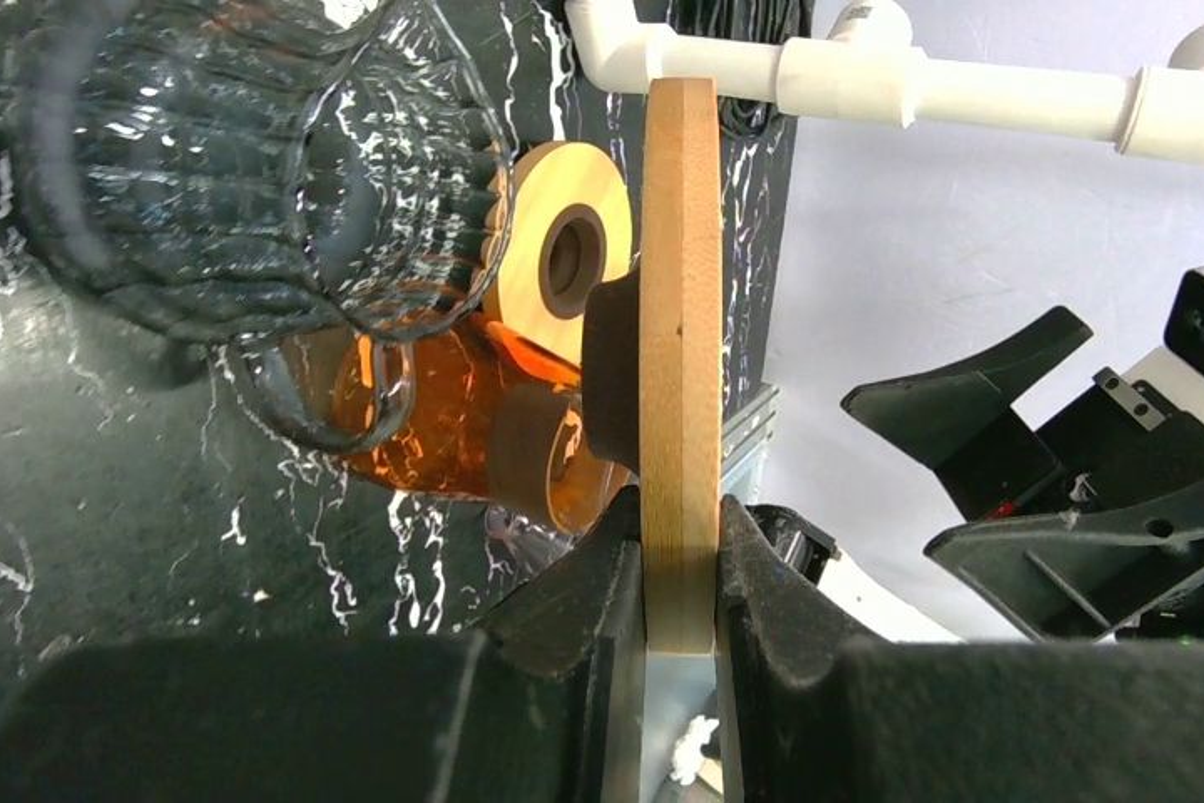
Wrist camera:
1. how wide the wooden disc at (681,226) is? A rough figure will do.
That'd be about 0.01 m.
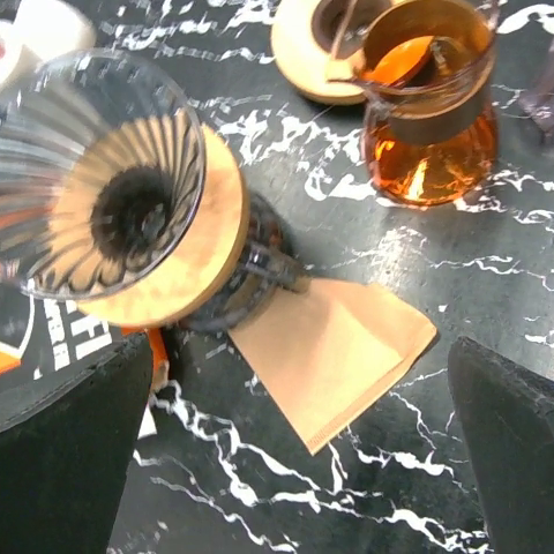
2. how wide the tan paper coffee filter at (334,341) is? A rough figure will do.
That'd be about 0.11 m.
